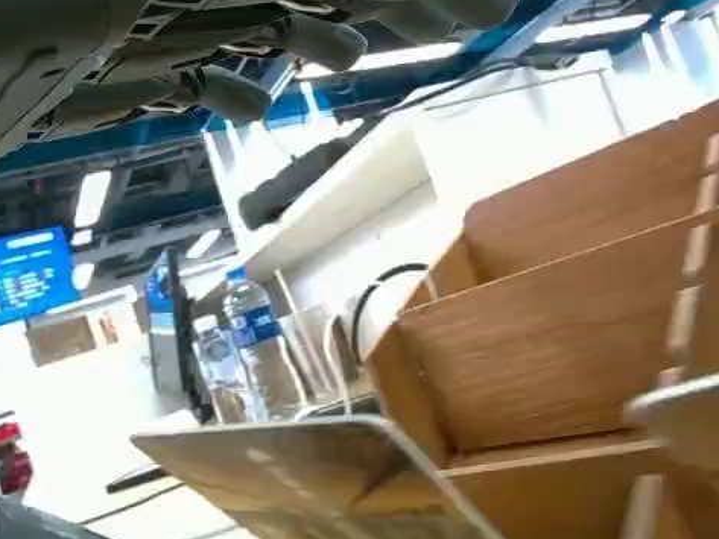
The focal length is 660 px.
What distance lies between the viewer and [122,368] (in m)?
1.578

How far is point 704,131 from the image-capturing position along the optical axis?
20.0 cm

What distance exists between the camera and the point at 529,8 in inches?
177.84

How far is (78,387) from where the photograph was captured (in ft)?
5.003

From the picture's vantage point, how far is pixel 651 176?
21.2 cm

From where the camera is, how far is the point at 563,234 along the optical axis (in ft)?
0.765

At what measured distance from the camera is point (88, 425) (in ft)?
4.976

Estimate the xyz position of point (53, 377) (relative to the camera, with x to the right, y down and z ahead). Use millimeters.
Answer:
(-710, 252, 1509)

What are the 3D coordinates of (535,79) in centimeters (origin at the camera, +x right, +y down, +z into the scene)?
(13.8, -14.8, 51.6)

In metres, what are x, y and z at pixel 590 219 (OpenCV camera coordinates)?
(0.080, -0.017, 0.226)

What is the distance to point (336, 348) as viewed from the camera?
3.555ft

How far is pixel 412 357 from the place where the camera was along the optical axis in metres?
0.227

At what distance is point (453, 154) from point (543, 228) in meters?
0.254
